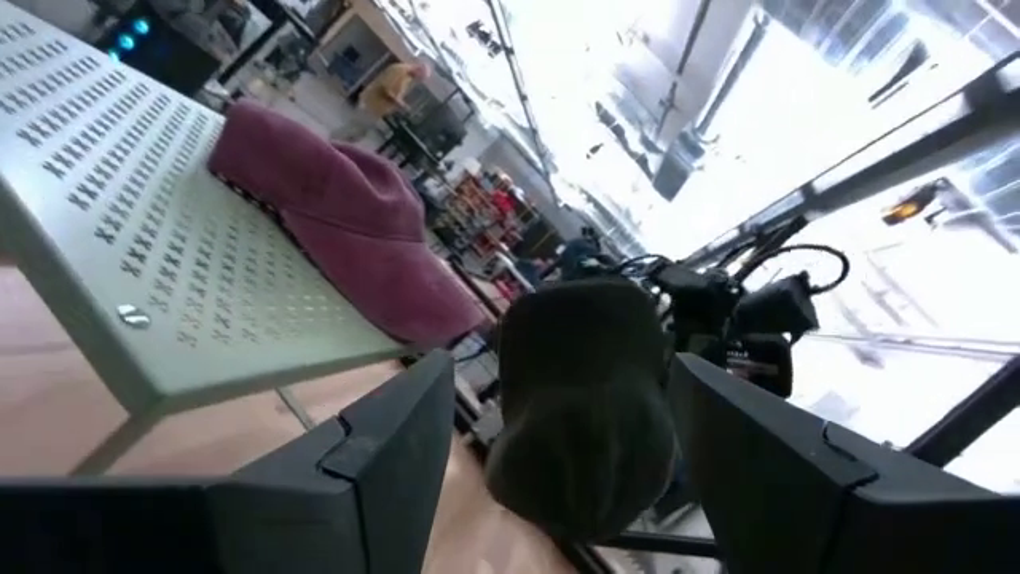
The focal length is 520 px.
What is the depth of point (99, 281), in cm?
16.1
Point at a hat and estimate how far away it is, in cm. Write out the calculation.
Position in the image: (341, 196)
Edges: (235, 104), (471, 328)
Size in pixels = sqrt((471 - 235)^2 + (328 - 104)^2) = 325 px
Physical size: about 20.5 cm
Depth = focal length * physical size / size in pixels = 520 * 20.5 / 325 = 32.8 cm
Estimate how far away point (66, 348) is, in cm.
33.0
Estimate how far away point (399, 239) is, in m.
0.358
